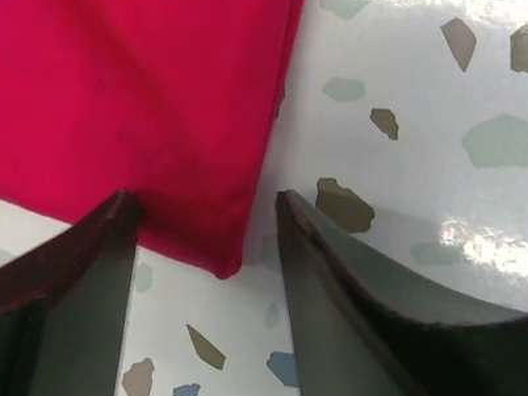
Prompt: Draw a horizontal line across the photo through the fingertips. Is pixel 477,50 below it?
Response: Nope.

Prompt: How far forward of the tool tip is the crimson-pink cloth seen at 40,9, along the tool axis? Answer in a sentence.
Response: Looking down the gripper's axis, the fingertips are behind the crimson-pink cloth seen at 40,9 by 5.1 cm.

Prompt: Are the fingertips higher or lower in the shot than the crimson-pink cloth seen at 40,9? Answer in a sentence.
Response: The fingertips are lower in the shot.

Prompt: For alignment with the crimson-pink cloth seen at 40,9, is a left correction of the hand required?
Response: Yep

